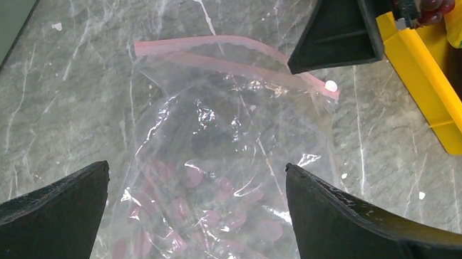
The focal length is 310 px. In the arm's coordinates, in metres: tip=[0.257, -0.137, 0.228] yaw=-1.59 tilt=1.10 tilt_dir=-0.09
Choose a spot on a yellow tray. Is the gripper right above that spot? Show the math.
Yellow tray: pixel (418, 48)
Spot straight below the gripper: (180, 186)
Gap right in the image ≈ 0.267 m
Gap up in the image ≈ 0.157 m
Image right, in the arm's axes = (cos(yaw), sin(yaw)) = (cos(-1.59), sin(-1.59)) = (-0.019, -1.000)
Image up, in the arm's axes = (-sin(yaw), cos(yaw)) = (1.000, -0.019)
Move = gap right × image right + gap up × image up = 0.267 × (-0.019, -1.000) + 0.157 × (1.000, -0.019) = (0.152, -0.270) m
Target = tip + move = (0.257, -0.137) + (0.152, -0.270) = (0.409, -0.407) m
Length of the move = √(0.152² + (-0.270)²) = 0.310 m
Lined up (within 0.02 m)? 0.310 ≥ 0.02, so no
